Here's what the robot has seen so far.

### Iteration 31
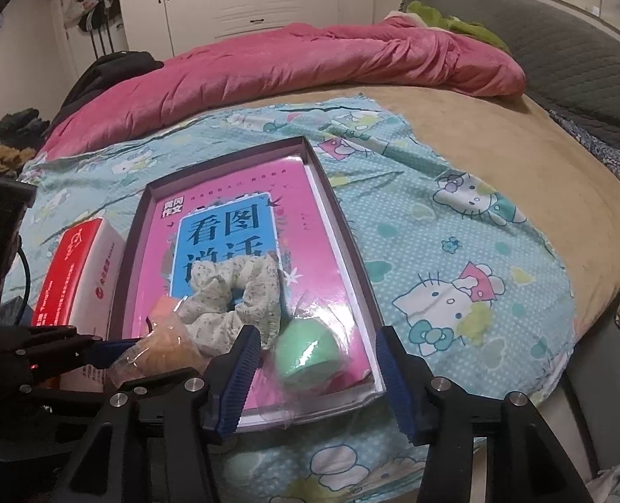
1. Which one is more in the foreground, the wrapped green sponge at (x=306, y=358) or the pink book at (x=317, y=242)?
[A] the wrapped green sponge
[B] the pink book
[A] the wrapped green sponge
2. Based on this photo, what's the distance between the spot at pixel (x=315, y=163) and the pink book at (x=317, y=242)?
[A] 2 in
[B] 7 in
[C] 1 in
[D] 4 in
[D] 4 in
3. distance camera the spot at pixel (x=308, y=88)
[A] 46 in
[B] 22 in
[B] 22 in
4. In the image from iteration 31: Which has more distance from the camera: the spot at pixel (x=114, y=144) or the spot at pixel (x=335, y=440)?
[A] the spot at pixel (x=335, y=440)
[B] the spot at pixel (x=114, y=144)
[B] the spot at pixel (x=114, y=144)

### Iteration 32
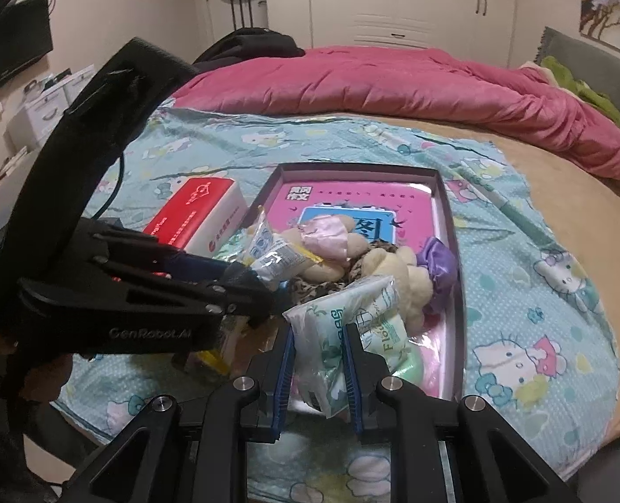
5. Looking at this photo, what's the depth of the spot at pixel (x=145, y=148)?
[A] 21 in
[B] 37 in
[A] 21 in

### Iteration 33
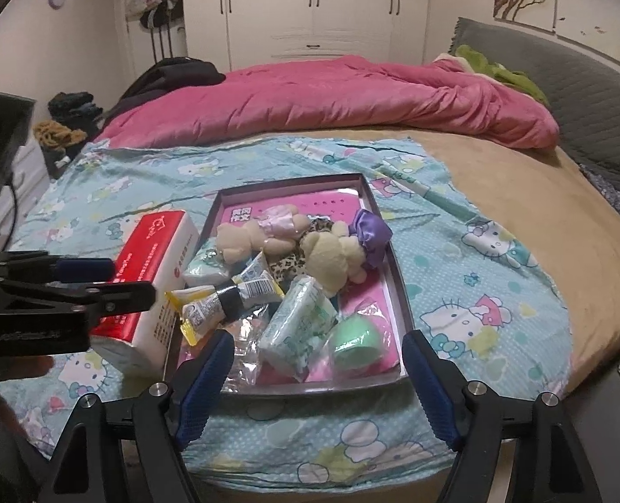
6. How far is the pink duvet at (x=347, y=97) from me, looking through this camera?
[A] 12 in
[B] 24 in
[B] 24 in
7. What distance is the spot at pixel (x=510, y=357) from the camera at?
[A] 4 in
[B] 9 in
[B] 9 in
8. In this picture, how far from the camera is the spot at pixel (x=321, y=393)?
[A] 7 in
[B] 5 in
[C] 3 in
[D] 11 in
[A] 7 in
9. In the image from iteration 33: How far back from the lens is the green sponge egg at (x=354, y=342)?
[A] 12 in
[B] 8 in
[B] 8 in
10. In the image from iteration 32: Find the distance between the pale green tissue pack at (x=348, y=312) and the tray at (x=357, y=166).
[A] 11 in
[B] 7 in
[A] 11 in
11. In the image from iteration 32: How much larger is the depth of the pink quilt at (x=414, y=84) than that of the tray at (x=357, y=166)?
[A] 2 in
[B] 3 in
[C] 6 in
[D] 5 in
[C] 6 in
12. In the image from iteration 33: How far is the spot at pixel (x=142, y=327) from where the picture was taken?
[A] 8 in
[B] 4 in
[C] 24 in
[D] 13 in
[A] 8 in
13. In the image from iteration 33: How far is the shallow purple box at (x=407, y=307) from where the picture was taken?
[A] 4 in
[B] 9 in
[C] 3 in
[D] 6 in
[B] 9 in
